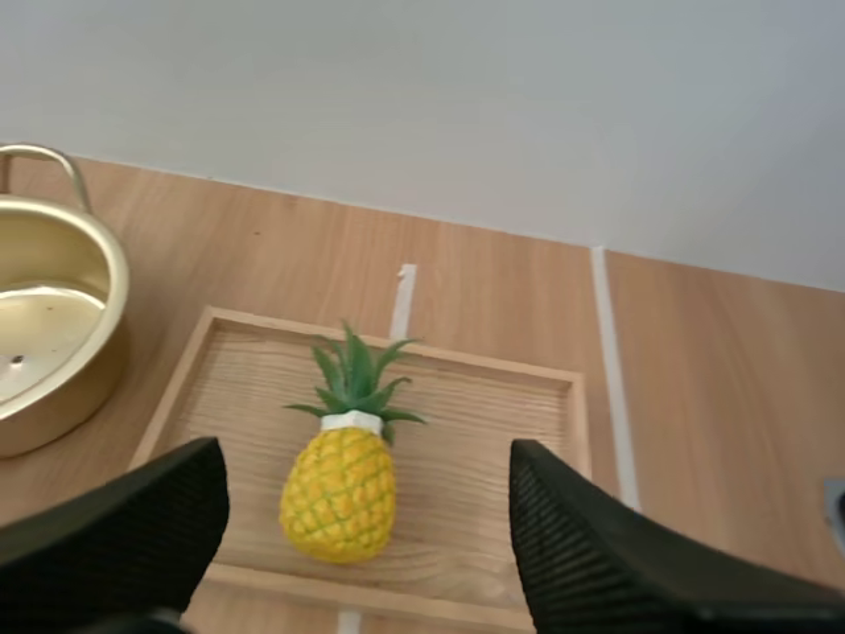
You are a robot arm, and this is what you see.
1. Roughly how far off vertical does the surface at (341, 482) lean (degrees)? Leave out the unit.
90
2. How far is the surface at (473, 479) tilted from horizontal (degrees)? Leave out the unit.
0
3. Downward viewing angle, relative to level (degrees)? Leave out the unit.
53
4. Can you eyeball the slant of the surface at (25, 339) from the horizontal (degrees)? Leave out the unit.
5
